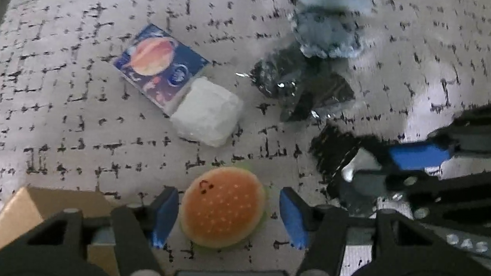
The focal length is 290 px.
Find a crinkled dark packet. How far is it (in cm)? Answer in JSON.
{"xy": [306, 85], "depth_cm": 18.8}
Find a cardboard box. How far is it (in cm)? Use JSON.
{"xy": [32, 206], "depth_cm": 12.1}
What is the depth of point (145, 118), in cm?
23.2
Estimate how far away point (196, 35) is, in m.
0.25
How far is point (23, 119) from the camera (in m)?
0.24
